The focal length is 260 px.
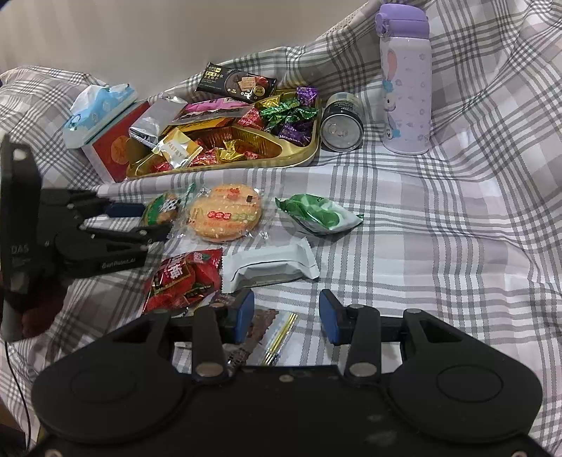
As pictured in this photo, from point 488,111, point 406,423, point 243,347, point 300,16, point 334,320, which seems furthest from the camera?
point 300,16

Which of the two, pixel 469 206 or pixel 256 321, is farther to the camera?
pixel 469 206

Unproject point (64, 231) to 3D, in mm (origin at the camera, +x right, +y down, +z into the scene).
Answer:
(-184, 1, 158)

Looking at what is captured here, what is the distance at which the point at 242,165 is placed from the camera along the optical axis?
0.299 meters

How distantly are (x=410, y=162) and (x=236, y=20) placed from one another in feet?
1.184

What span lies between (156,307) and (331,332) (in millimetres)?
153

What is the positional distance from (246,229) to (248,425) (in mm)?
214

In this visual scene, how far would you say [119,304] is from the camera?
0.223m

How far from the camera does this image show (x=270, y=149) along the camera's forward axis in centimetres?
31.0

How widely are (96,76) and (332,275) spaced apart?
2.081 ft

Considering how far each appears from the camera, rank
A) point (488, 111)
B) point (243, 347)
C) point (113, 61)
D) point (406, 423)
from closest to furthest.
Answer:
point (406, 423) < point (243, 347) < point (488, 111) < point (113, 61)

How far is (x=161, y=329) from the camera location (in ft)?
0.242

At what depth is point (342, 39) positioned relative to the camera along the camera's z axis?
278mm

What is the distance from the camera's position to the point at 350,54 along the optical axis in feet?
1.052

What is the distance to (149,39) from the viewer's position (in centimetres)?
35.0

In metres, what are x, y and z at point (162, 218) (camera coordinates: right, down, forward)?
(-0.137, -0.013, 0.261)

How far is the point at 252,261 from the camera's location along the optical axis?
0.202 meters

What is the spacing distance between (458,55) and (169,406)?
40.7cm

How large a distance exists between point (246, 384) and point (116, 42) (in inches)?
24.12

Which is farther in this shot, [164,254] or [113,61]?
[113,61]

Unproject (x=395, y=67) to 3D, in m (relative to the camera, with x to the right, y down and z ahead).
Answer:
(0.121, -0.185, 0.237)

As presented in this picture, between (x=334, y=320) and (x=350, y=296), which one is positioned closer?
(x=334, y=320)

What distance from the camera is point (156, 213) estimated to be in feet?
0.868
